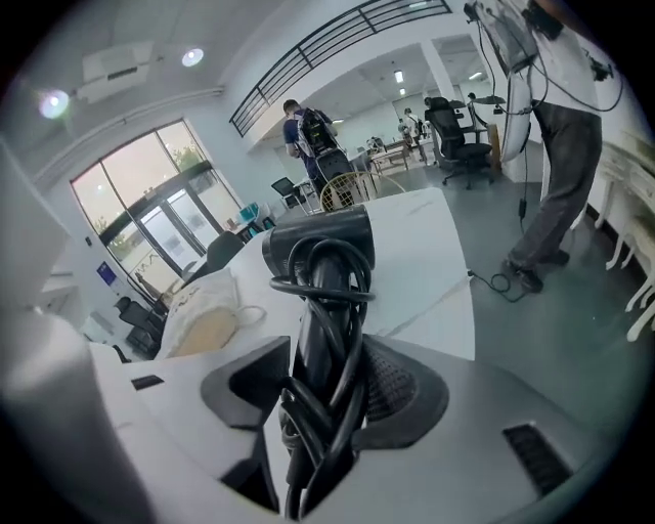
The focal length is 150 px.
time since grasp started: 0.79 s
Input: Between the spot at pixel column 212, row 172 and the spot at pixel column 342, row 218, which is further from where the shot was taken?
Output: spot at pixel column 212, row 172
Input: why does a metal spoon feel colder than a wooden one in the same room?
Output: metal conducts heat away from your hand faster than wood does.
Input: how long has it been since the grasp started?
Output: 0.79 s
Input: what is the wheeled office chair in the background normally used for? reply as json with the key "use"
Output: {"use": "sitting at a desk"}
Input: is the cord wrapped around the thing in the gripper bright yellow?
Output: no, the cord is black
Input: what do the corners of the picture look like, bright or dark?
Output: dark, nearly black
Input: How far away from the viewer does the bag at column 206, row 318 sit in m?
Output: 0.20
